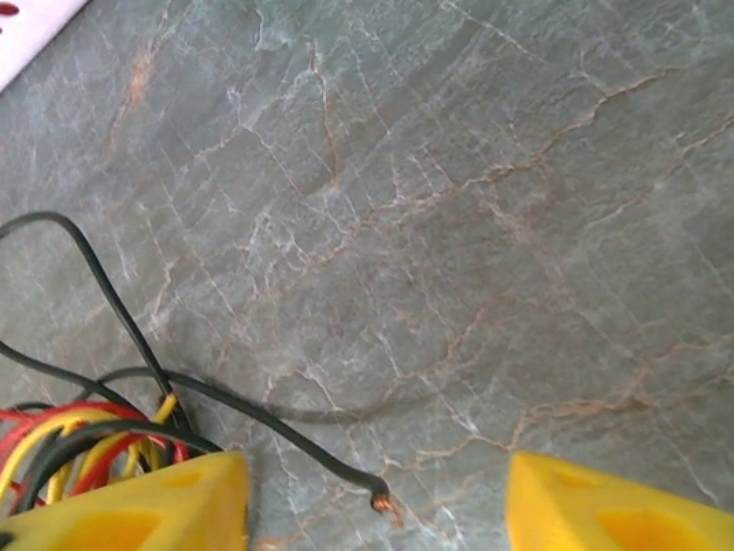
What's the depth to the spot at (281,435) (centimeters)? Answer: 15.5 cm
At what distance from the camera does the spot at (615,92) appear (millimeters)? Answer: 106 mm
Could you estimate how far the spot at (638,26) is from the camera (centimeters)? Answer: 10.4 cm
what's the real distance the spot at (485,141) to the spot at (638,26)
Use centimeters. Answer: 3.7 cm
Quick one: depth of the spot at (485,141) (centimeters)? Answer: 12.2 cm
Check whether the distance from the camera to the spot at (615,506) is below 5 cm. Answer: Nope
